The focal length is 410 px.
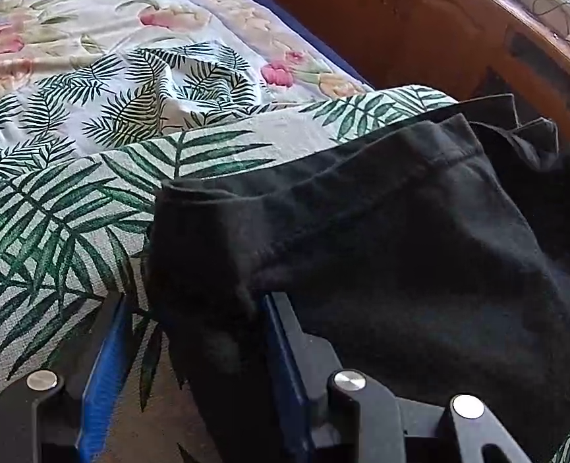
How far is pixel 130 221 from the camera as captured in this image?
0.16 meters

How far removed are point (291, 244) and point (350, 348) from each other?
4.0 cm

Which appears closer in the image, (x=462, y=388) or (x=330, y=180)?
(x=462, y=388)

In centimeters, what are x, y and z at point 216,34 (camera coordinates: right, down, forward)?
(-12.9, -40.9, 76.9)

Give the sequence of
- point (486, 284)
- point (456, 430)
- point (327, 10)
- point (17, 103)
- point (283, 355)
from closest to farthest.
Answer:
point (456, 430) → point (283, 355) → point (486, 284) → point (17, 103) → point (327, 10)

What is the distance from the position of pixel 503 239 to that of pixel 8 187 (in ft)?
0.69

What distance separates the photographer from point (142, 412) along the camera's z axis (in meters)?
0.12

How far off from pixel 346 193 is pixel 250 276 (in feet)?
0.16

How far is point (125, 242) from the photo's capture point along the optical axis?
15.1 cm

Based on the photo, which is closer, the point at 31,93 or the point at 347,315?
the point at 347,315

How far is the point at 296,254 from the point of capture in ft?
0.44

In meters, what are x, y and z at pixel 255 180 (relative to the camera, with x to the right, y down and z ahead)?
(-0.011, -0.019, 0.150)

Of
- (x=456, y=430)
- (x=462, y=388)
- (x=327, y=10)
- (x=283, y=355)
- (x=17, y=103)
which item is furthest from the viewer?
(x=327, y=10)

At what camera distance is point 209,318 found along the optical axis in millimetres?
127

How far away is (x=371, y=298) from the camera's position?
13.8 cm

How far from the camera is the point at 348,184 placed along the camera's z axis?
15.0 cm

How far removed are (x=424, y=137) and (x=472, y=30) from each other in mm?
1113

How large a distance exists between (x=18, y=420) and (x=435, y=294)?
5.27 inches

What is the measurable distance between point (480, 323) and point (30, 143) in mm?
527

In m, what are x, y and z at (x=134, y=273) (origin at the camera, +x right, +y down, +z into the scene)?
(-0.056, 0.016, 0.145)

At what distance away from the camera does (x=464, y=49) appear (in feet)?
3.42

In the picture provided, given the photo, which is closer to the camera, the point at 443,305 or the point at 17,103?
the point at 443,305

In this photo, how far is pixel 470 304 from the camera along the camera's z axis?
142 mm
